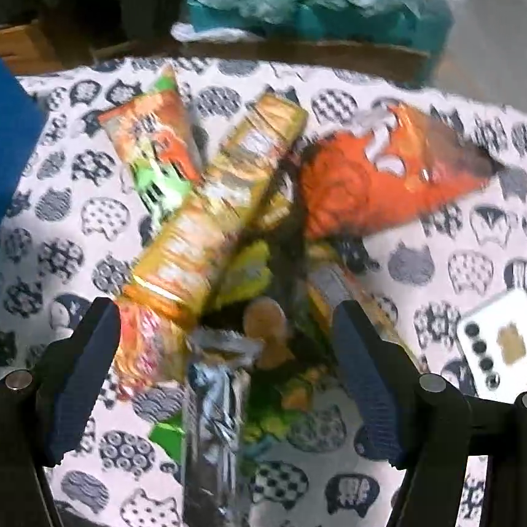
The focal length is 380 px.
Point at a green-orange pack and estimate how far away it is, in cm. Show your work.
Pixel: (154, 145)
Endpoints: (126, 165), (191, 134)
Span in pixels = √((191 − 126)² + (165 − 134)²) = 72 px
Actual span ≈ 5.2 cm
Depth = focal length × actual span ÷ span in pixels = 380 × 5.2 ÷ 72 = 27.4 cm
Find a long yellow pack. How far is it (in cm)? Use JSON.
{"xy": [216, 212], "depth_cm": 22.3}
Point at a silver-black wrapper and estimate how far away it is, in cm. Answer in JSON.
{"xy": [214, 432], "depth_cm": 16.3}
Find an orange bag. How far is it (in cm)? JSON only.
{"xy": [383, 174], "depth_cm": 22.8}
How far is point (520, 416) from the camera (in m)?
0.057
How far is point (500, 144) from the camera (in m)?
0.279
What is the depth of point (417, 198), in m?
0.229
